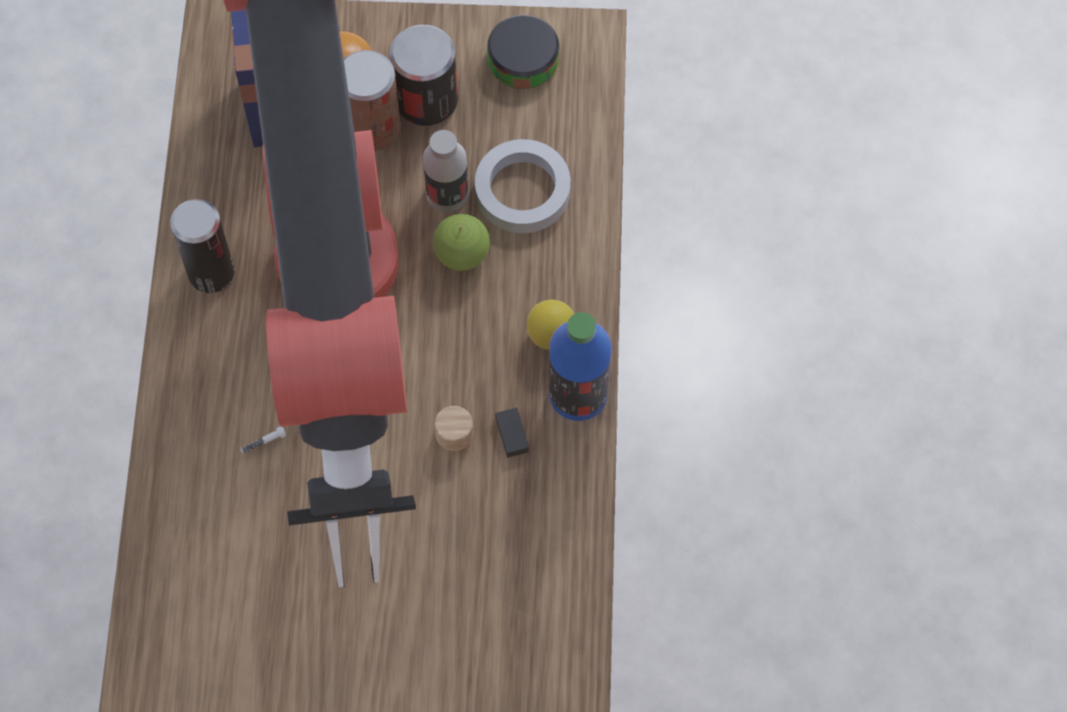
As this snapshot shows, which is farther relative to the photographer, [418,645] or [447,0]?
[447,0]

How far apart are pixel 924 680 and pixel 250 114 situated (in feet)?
4.12

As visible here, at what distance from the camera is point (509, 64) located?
8.145 feet

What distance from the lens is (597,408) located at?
2326mm

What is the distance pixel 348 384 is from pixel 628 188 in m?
1.47

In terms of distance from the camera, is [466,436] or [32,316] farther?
[32,316]

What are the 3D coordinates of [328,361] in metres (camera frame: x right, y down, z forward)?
(-0.180, 0.005, 1.856)

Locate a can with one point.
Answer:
(373, 96)

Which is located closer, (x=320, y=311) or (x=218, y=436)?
(x=320, y=311)

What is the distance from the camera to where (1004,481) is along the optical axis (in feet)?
10.09

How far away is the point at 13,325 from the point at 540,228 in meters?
1.09

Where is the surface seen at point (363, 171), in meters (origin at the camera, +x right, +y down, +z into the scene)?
(-0.175, -0.191, 2.197)

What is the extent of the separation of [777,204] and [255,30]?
1.49 meters

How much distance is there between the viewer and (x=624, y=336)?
316.9cm

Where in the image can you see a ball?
(547, 321)

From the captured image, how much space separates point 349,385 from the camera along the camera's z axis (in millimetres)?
1862

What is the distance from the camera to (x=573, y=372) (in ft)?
7.29

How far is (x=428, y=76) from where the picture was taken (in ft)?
7.84

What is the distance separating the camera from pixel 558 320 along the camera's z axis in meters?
2.33
